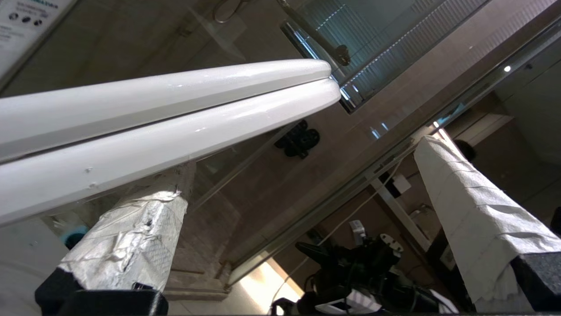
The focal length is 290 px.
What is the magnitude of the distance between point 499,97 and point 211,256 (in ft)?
8.853

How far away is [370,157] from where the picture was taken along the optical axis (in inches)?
46.30

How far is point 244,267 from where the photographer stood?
4.246ft

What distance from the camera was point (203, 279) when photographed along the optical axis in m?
1.155

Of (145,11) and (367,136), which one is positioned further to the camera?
(367,136)

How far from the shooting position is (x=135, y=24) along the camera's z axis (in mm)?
909

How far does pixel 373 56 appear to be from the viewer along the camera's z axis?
1529mm

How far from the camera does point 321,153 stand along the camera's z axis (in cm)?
162.3

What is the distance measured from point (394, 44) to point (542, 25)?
2.028 feet

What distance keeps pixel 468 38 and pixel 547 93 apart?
1.193 meters

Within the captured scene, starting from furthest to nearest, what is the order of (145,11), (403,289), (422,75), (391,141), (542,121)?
1. (542,121)
2. (422,75)
3. (391,141)
4. (145,11)
5. (403,289)

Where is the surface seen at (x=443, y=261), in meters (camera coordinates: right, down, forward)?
(0.584, 0.369, 1.016)

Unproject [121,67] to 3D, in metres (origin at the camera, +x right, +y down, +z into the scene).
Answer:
(-0.573, -0.327, 1.042)

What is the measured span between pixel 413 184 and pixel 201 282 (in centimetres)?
121.1

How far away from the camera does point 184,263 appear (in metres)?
1.142

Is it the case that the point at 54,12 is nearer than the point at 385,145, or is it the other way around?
the point at 54,12

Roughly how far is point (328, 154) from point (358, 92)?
14.98 inches

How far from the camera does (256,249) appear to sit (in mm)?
1292

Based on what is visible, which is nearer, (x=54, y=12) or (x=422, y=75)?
(x=54, y=12)

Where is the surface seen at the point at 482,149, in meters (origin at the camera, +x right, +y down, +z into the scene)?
(1.786, -0.070, 2.529)

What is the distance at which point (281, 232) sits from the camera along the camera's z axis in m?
1.262

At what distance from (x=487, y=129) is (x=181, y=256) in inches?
103.92

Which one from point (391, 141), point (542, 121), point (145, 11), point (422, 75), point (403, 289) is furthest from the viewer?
point (542, 121)
